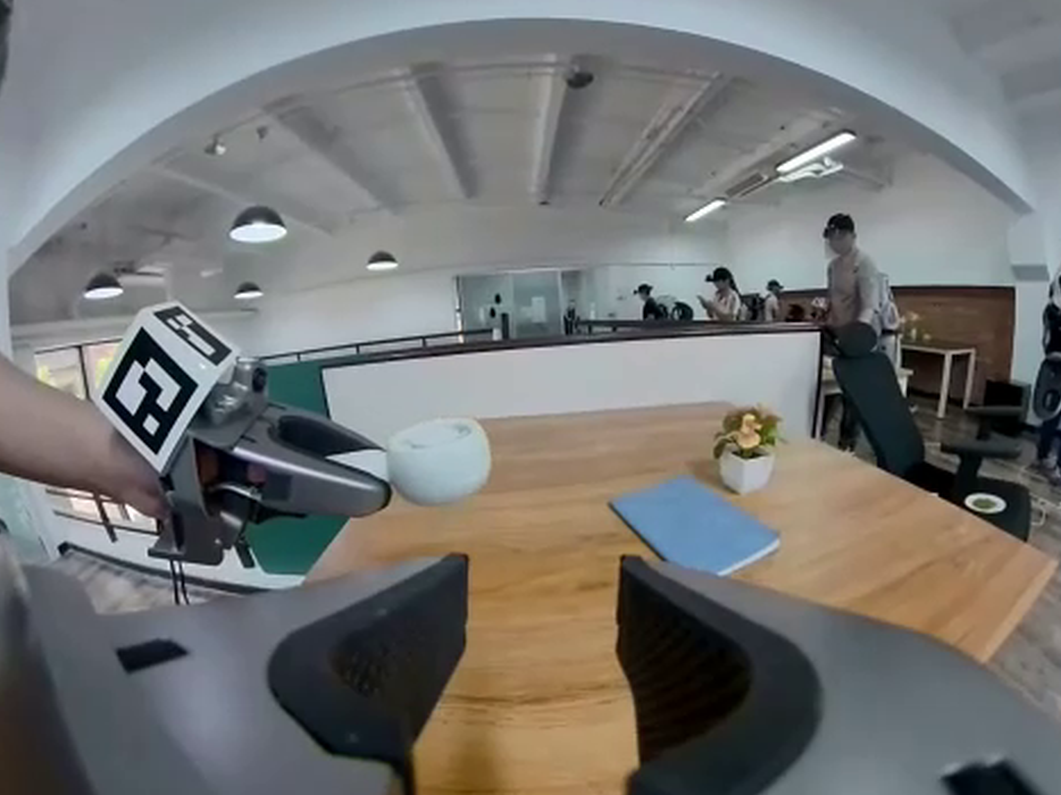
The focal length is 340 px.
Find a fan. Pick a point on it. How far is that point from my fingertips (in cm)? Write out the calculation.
Where the fingertips would meet: pixel (531, 553), depth ≈ 10.7 cm
Fan: pixel (437, 459), depth ≈ 21.6 cm
Ahead = object depth - fingertip depth = 21.6 - 10.7 = 10.9 cm
Right of the fingertips ≈ -6.8 cm
Down from the fingertips ≈ -0.8 cm
Total distance = √(ahead² + right² + down²) = √(10.9² + (-6.8)² + (-0.8)²) = 12.9 cm
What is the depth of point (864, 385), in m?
1.03
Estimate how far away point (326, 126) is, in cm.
304.3
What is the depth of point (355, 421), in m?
1.05
